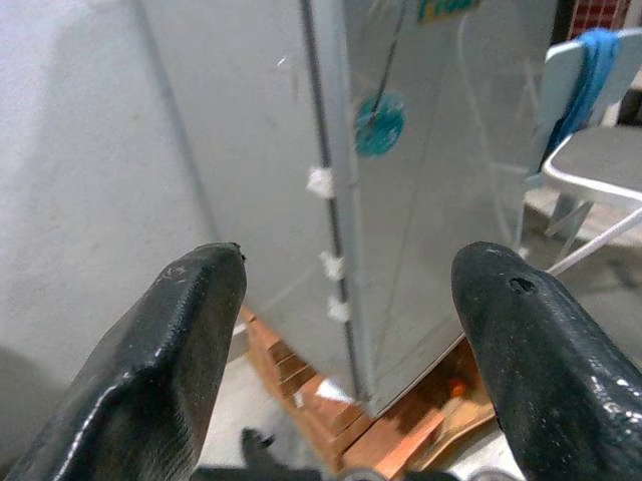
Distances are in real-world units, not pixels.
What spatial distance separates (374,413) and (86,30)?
0.79 m

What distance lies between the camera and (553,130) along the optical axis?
1.11 metres

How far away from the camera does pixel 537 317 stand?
0.07 m

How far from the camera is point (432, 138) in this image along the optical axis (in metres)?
0.49

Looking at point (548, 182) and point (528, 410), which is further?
point (548, 182)

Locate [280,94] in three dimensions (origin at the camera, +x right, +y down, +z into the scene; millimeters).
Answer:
(-47, -156, 435)

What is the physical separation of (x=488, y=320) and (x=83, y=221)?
82.7 centimetres

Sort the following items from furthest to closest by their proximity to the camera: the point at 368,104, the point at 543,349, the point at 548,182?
1. the point at 548,182
2. the point at 368,104
3. the point at 543,349

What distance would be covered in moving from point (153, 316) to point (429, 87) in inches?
17.88

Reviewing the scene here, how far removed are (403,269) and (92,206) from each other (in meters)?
0.58

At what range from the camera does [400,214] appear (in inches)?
19.91

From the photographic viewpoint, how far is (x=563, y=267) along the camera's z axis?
98.1cm

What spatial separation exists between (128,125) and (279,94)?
43.7cm

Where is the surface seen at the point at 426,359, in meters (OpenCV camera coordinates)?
(0.185, 0.215, 0.732)

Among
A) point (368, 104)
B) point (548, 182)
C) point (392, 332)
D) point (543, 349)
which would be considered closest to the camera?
point (543, 349)

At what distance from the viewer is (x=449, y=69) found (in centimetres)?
46.7

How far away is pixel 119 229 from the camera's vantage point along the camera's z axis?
798mm

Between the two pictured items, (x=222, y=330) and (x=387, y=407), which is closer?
(x=222, y=330)

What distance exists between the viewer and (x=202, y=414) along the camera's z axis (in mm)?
71

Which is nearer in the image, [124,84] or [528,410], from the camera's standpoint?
[528,410]

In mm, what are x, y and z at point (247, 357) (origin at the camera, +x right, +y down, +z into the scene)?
(-204, 310, 1076)

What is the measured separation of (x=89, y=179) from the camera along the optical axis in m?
0.73

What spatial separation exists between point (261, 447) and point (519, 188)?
0.76m
